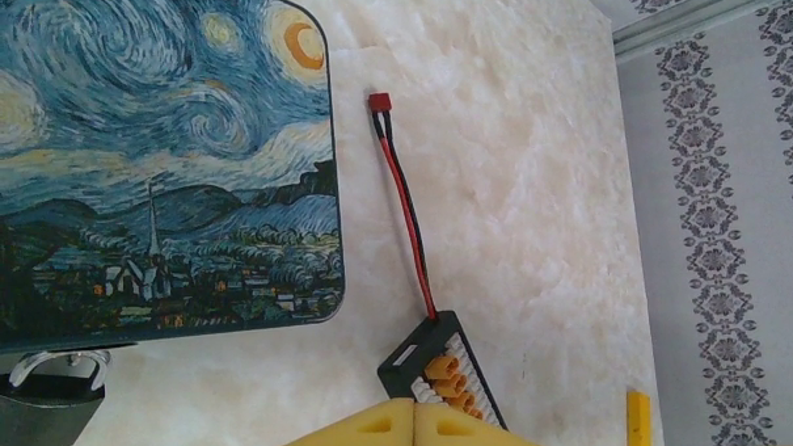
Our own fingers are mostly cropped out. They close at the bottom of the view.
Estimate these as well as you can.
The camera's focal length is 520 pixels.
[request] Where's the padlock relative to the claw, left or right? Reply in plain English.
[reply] Should be left.
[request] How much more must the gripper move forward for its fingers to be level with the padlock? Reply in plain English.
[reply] 2.1 in from the fingertips.
